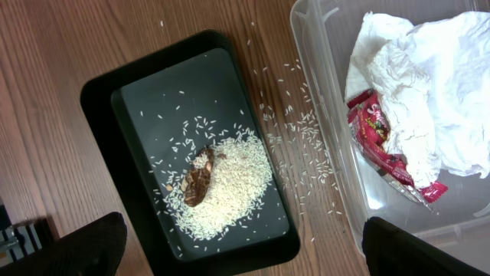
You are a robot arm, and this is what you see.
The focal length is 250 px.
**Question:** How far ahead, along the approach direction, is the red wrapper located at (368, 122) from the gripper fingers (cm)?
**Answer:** 18.1 cm

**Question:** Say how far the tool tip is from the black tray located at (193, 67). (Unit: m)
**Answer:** 0.245 m

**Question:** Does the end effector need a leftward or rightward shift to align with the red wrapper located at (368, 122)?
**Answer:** Right

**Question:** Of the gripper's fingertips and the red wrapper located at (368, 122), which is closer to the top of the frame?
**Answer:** The red wrapper located at (368, 122)

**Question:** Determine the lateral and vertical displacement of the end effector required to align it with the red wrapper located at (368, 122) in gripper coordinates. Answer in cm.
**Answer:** Right 13.4 cm / down 3.0 cm

